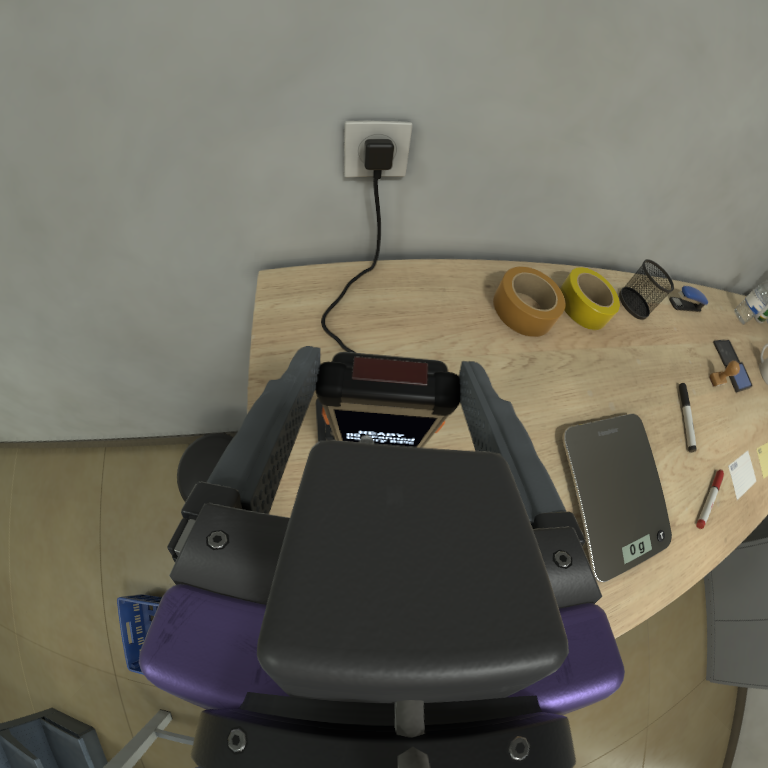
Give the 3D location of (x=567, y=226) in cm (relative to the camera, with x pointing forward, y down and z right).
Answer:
(51.2, -29.0, 33.8)

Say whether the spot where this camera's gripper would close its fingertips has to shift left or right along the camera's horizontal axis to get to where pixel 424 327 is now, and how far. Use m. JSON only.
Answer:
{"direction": "right", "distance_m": 0.056}

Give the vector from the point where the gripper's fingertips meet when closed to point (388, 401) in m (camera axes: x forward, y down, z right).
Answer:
(-0.009, 0.016, -0.001)

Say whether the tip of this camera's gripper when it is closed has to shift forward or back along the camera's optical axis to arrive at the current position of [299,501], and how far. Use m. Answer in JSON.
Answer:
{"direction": "back", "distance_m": 0.129}

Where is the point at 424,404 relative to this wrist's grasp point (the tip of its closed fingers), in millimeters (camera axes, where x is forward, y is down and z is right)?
(-9, 17, 16)

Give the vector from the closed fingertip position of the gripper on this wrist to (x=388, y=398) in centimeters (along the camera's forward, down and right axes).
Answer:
(-1.1, 1.4, -0.1)

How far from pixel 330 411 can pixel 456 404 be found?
0.220ft

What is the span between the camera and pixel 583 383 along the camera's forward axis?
463 millimetres

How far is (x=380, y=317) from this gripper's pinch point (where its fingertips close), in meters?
0.33

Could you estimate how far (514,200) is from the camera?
1.513ft

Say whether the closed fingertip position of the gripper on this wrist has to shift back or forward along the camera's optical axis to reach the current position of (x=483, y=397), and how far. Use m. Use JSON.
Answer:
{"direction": "back", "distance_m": 0.035}

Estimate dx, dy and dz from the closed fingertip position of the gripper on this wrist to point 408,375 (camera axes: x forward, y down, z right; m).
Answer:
(-0.008, 0.004, 0.009)

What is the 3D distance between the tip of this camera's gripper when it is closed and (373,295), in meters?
0.36

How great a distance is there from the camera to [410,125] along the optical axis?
33.3cm

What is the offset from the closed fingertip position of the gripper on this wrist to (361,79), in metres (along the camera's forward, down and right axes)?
(0.108, -0.342, -0.029)

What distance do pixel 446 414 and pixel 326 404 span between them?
0.199ft

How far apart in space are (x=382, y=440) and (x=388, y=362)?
0.285 ft

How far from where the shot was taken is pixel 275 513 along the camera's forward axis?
35.4 cm

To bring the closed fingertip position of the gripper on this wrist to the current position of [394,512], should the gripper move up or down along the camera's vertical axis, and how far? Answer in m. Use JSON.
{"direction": "down", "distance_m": 0.023}

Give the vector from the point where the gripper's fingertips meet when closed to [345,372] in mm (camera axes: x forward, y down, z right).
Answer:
(-9, 2, -21)
